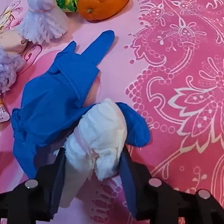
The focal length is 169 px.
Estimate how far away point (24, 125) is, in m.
0.132
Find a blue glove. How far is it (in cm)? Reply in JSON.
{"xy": [59, 93], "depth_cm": 13.5}
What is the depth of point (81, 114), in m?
0.127
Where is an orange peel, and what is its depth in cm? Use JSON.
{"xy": [102, 1], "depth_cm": 16.2}
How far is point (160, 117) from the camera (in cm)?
11.9
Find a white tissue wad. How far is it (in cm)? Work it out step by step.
Location: (99, 137)
Opposite edges: (64, 146), (118, 163)
Span in the image = √((118 − 64)² + (163 − 146)²) = 57 px
Real span ≈ 4.0 cm
Depth = focal length × real span / span in the image = 169 × 4.0 / 57 = 11.9 cm
